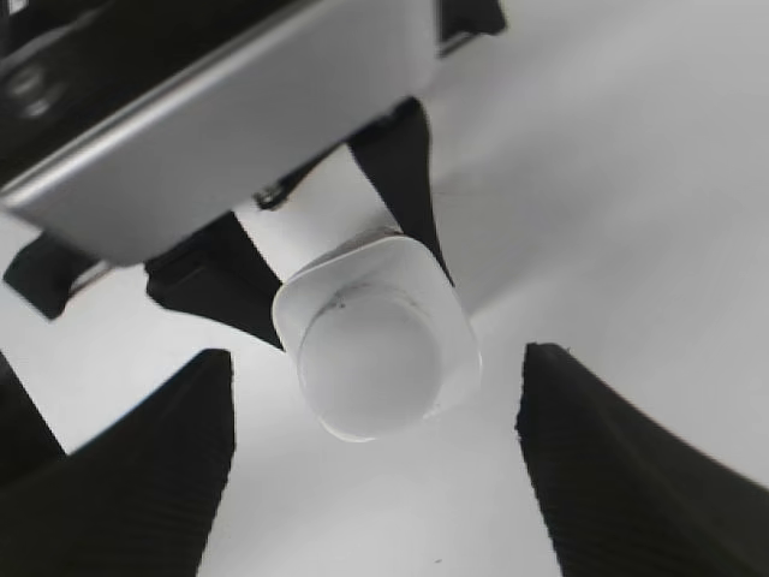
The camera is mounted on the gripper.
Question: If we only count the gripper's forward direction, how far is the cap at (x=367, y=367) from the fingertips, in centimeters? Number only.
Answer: 3

